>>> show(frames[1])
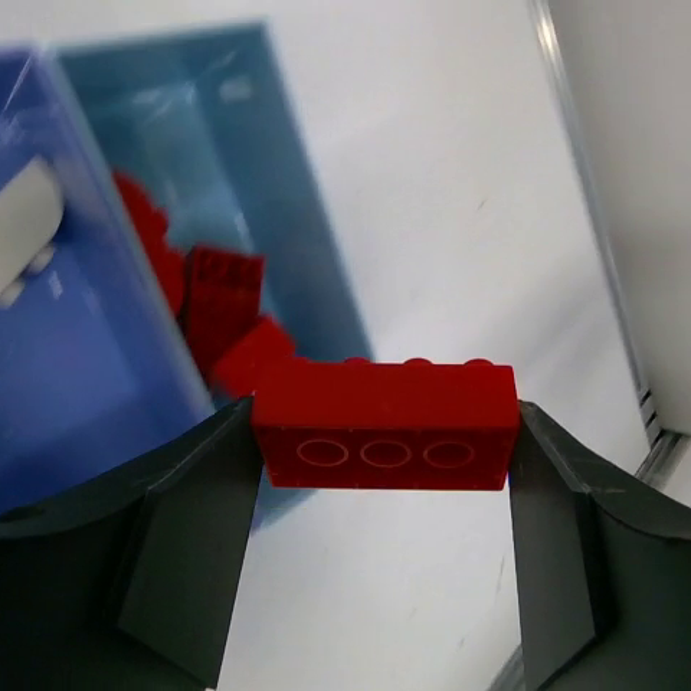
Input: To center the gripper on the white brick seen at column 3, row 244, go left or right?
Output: left
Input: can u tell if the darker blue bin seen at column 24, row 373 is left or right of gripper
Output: left
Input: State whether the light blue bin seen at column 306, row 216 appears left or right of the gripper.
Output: left
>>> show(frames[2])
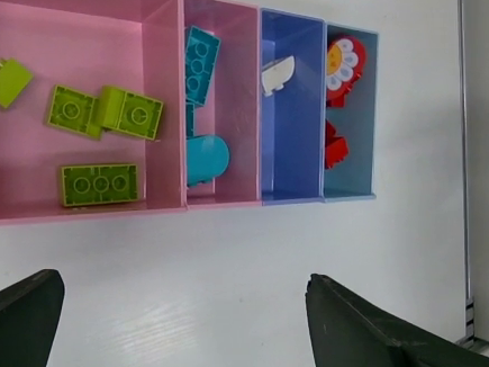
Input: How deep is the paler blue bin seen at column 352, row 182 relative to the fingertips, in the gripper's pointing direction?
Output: 265 mm
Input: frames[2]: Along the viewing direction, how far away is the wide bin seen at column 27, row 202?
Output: 358 mm
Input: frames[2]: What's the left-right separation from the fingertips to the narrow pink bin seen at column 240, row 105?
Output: right 42 mm
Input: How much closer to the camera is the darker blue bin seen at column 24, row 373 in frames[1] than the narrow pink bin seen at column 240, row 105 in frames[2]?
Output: 181 mm
